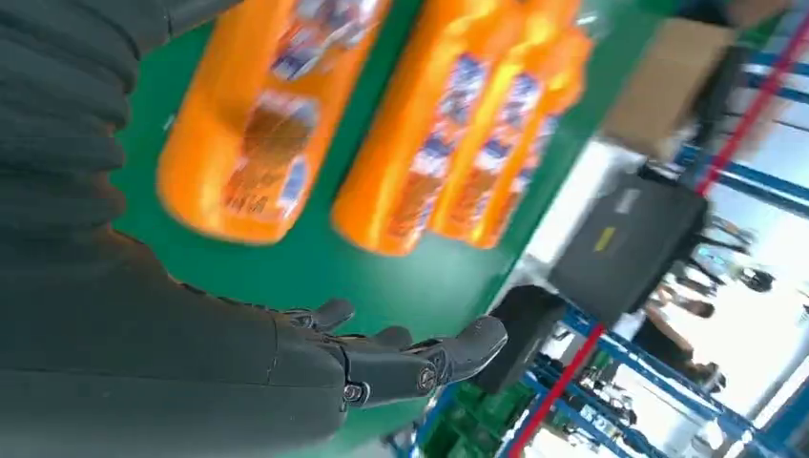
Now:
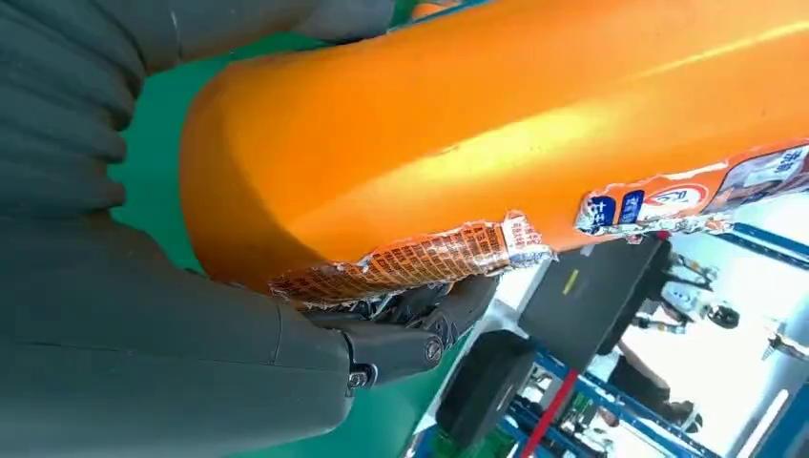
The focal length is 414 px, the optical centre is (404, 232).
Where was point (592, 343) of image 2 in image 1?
[622, 298]
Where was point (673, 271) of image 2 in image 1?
[705, 233]
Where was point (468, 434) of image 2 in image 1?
[495, 382]
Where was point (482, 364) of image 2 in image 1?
[511, 317]
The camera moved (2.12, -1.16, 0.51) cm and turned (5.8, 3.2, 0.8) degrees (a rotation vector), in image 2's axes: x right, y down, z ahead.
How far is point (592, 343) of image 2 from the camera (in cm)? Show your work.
Match in image 1: (622, 298)
Lens distortion: small
With the camera's turn undone = (622, 298) rotated by (-5.8, -3.2, -0.8) degrees = (599, 336)
Parallax in x = 599 - 592 = 7 px, too small to triangulate
Depth ≈ 93.4 cm
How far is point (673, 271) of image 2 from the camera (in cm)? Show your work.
Match in image 1: (705, 233)
Lens distortion: small
With the camera's turn undone = (705, 233) rotated by (-5.8, -3.2, -0.8) degrees = (673, 270)
Parallax in y = 270 - 271 = -1 px, too small to triangulate
Depth ≈ 342.8 cm
